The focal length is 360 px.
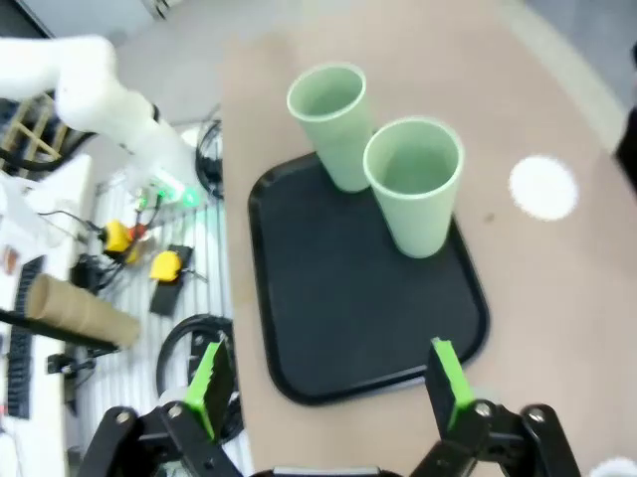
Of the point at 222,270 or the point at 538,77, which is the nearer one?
the point at 538,77

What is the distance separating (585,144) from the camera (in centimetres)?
41.4

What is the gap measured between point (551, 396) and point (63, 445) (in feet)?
2.905

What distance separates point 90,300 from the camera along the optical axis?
0.551 meters

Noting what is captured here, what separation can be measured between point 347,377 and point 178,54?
117.73 inches

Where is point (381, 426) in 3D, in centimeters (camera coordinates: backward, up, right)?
(-36.3, -19.5, 6.7)

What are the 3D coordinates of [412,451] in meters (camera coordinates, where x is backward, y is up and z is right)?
(-0.342, -0.219, 0.099)

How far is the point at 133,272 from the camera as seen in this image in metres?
0.743

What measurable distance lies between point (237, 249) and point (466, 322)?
319mm

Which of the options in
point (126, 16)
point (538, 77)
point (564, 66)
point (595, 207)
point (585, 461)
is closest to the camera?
point (585, 461)

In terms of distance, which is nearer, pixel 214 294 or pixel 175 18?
pixel 214 294

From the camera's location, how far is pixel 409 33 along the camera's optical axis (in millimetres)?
593

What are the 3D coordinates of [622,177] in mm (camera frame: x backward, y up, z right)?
(-380, 105, 430)

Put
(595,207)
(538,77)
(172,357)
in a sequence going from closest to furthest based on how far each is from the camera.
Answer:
(595,207), (538,77), (172,357)

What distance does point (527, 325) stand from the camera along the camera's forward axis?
0.360 m

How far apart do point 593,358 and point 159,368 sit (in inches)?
27.60

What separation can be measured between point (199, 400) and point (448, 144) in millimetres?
292

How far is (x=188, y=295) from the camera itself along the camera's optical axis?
675 millimetres

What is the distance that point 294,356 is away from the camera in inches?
16.62

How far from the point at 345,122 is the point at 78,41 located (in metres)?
0.546

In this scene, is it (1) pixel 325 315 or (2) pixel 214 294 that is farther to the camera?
(2) pixel 214 294

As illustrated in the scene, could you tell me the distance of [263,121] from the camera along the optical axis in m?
0.599

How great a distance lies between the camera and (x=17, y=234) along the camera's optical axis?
880 mm
